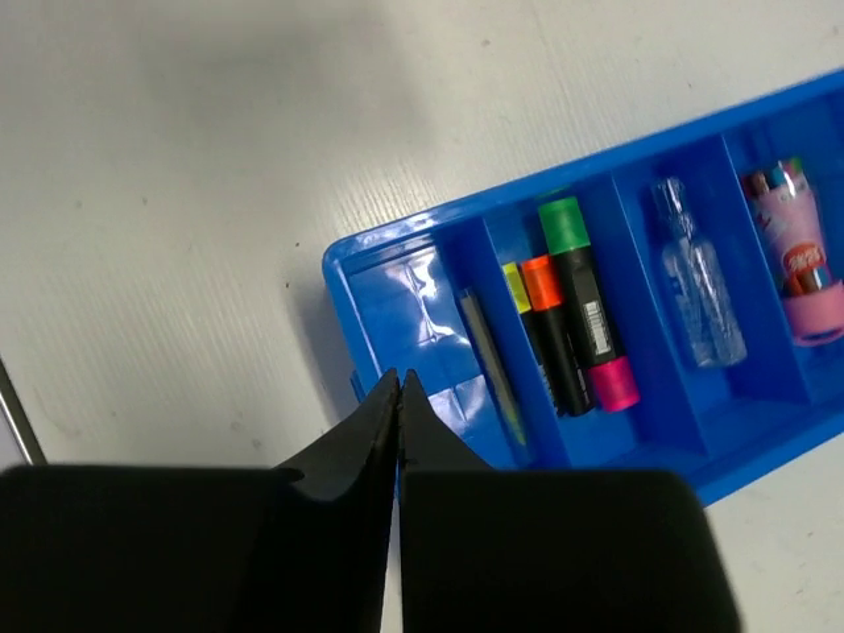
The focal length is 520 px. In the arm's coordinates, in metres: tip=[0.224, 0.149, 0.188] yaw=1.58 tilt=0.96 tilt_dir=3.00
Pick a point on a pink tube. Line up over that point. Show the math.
Pink tube: at (805, 252)
Going straight down, the gripper lands at: (350, 367)
Gap right in the picture ~ 0.295 m
Gap up in the picture ~ 0.078 m
Picture right, in the arm's axes = (cos(yaw), sin(yaw)) = (cos(1.58), sin(1.58)) = (-0.009, 1.000)
Picture up, in the arm's axes = (-sin(yaw), cos(yaw)) = (-1.000, -0.009)
Move = gap right * picture right + gap up * picture up = 0.295 * (-0.009, 1.000) + 0.078 * (-1.000, -0.009) = (-0.081, 0.294) m
Goal = tip + move = (0.224, 0.149) + (-0.081, 0.294) = (0.143, 0.443) m
Distance to move = sqrt((-0.081)**2 + 0.294**2) = 0.305 m
Lined up already (within 0.02 m)? 0.305 >= 0.02, so no
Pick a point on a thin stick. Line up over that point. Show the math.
Thin stick: at (487, 354)
Going straight down, the gripper lands at: (350, 367)
Gap right in the picture ~ 0.084 m
Gap up in the picture ~ 0.009 m
Picture right, in the arm's axes = (cos(yaw), sin(yaw)) = (cos(1.58), sin(1.58)) = (-0.009, 1.000)
Picture up, in the arm's axes = (-sin(yaw), cos(yaw)) = (-1.000, -0.009)
Move = gap right * picture right + gap up * picture up = 0.084 * (-0.009, 1.000) + 0.009 * (-1.000, -0.009) = (-0.010, 0.084) m
Goal = tip + move = (0.224, 0.149) + (-0.010, 0.084) = (0.214, 0.233) m
Distance to move = sqrt((-0.010)**2 + 0.084**2) = 0.085 m
Lined up already (within 0.02 m)? 0.085 >= 0.02, so no
